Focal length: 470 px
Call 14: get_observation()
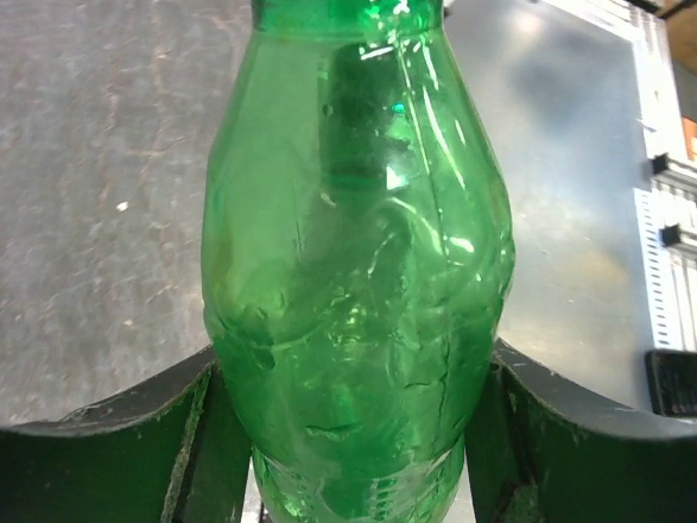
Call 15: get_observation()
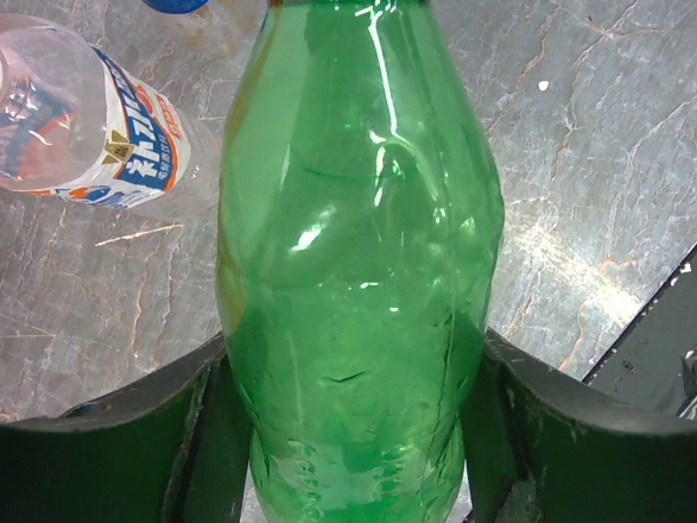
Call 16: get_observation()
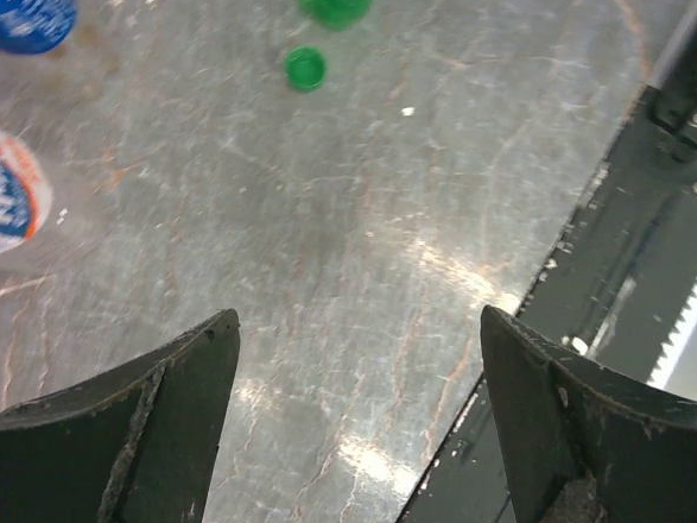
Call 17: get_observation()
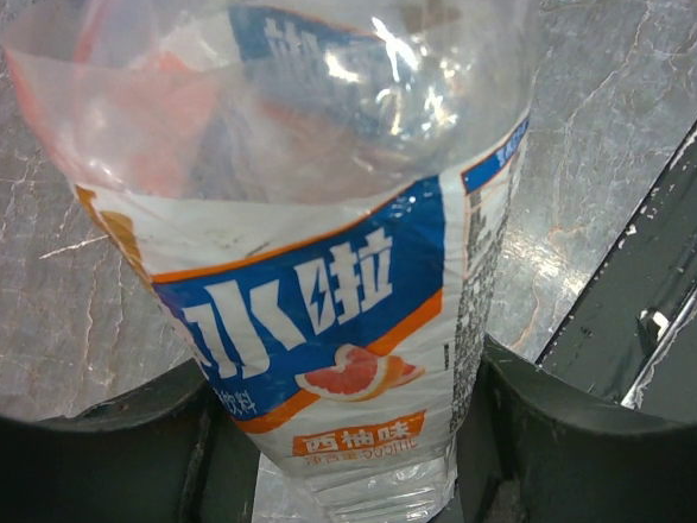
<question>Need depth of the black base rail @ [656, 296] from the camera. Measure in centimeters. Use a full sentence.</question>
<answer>The black base rail @ [656, 296] is at a depth of 31.3cm.</answer>
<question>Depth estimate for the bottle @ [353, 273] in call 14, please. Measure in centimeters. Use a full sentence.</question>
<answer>The depth at the bottle @ [353, 273] in call 14 is 7.0cm.</answer>
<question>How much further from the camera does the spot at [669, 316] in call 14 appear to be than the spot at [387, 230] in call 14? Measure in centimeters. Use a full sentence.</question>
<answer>Behind the spot at [387, 230] in call 14, at a greater camera distance, sits the spot at [669, 316] in call 14, by 52.2cm.</answer>
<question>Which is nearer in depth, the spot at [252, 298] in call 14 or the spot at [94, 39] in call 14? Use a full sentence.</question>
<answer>Between the spot at [252, 298] in call 14 and the spot at [94, 39] in call 14, the one closer to the camera is the spot at [252, 298] in call 14.</answer>
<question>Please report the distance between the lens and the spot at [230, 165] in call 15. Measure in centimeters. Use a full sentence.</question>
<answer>The picture puts the spot at [230, 165] in call 15 at a depth of 8.1cm.</answer>
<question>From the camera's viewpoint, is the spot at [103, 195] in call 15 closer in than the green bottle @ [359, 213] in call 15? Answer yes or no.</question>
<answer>no</answer>
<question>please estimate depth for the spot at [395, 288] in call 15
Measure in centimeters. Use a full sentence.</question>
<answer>The camera sees the spot at [395, 288] in call 15 at a depth of 7.6cm.</answer>
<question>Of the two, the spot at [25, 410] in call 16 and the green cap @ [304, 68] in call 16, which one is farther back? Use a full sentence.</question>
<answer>Between the spot at [25, 410] in call 16 and the green cap @ [304, 68] in call 16, the more distant from the lens is the green cap @ [304, 68] in call 16.</answer>
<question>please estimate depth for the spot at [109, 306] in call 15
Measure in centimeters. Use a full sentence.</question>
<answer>The distance from the camera to the spot at [109, 306] in call 15 is 34.9cm.</answer>
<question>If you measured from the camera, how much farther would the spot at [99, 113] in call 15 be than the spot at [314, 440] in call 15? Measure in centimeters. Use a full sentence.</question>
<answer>The depth gap between the spot at [314, 440] in call 15 and the farther spot at [99, 113] in call 15 is 10.3cm.</answer>
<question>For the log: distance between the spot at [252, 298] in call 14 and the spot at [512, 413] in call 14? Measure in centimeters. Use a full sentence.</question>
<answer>distance from the spot at [252, 298] in call 14 to the spot at [512, 413] in call 14 is roughly 5.3cm</answer>
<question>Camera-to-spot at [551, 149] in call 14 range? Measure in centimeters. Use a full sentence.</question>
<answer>In camera coordinates, the spot at [551, 149] in call 14 has a depth of 59.9cm.</answer>
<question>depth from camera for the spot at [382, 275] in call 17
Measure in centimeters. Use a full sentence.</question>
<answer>The depth of the spot at [382, 275] in call 17 is 5.6cm.</answer>
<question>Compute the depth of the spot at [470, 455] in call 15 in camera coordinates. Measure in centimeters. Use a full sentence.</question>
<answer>The spot at [470, 455] in call 15 appears at a camera distance of 12.1cm.</answer>
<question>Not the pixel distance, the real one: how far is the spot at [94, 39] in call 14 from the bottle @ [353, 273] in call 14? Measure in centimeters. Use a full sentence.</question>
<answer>A string stretched from the spot at [94, 39] in call 14 to the bottle @ [353, 273] in call 14 would measure 47.2cm.</answer>
